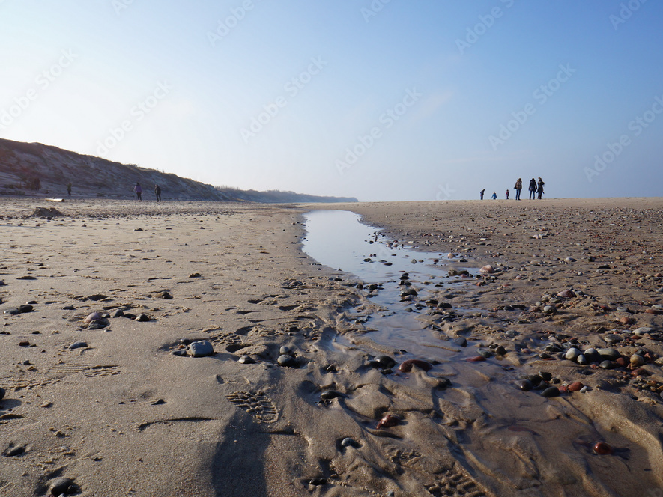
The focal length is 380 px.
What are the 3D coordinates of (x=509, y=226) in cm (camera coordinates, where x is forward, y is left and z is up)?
(1468, -683, 85)

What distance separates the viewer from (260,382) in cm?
305

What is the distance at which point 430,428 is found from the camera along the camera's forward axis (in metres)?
2.64

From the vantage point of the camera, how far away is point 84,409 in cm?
246

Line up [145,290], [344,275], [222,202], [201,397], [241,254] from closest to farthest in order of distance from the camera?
[201,397] → [145,290] → [344,275] → [241,254] → [222,202]

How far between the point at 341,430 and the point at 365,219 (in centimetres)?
2207

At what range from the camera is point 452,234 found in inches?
535

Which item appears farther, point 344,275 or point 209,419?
point 344,275

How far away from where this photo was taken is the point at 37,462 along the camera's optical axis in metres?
1.94

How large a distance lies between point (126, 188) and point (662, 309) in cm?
5009

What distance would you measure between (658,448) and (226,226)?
608 inches

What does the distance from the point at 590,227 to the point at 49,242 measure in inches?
628

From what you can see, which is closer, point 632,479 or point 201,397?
point 632,479

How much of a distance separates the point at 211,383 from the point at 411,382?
5.51 ft

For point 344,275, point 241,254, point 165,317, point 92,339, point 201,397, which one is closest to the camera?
point 201,397

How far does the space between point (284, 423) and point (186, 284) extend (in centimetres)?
397

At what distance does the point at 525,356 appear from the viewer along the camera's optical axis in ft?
12.6

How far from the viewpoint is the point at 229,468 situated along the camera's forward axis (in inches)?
80.8

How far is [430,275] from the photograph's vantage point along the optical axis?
301 inches

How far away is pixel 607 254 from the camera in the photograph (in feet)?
27.1

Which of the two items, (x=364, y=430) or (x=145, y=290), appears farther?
(x=145, y=290)

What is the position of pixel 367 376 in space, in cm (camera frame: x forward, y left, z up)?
(339, -32, -114)

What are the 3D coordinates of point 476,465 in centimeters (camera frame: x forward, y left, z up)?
(227, -87, -130)
